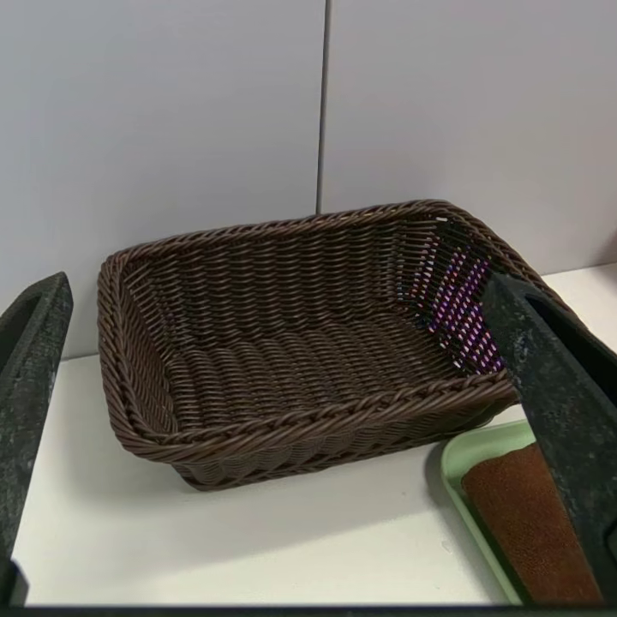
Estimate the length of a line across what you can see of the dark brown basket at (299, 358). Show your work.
Physical size ≈ 18.8 cm
Edges: (306, 219), (352, 460)
Size in pixels = √((352 - 306)² + (460 - 219)²) = 245 px
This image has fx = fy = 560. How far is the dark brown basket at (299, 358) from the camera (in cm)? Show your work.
Depth = focal length × physical size / size in pixels = 560 × 18.8 / 245 = 43.0 cm
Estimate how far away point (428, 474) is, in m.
0.381
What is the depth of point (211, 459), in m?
0.300
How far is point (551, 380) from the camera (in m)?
0.095
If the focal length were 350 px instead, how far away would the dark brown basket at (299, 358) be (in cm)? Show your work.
Depth = focal length × physical size / size in pixels = 350 × 18.8 / 245 = 26.9 cm
